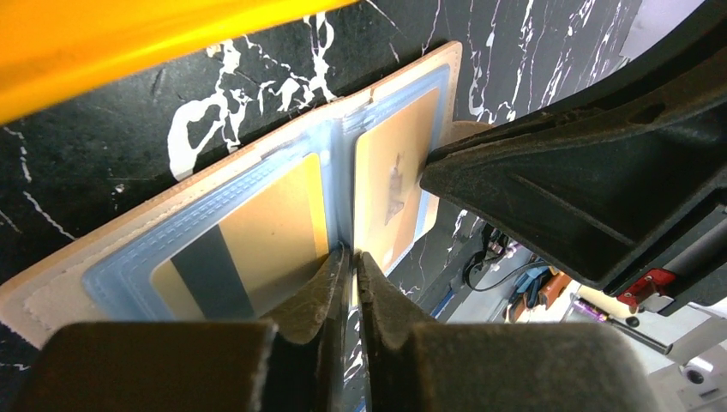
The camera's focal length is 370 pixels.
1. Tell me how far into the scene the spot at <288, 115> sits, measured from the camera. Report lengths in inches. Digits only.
4.0
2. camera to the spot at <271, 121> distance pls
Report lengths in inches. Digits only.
3.9
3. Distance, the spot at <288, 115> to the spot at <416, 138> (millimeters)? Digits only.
65
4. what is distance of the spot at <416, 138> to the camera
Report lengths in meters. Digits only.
0.150
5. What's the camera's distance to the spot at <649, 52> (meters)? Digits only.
0.129
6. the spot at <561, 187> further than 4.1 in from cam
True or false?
True
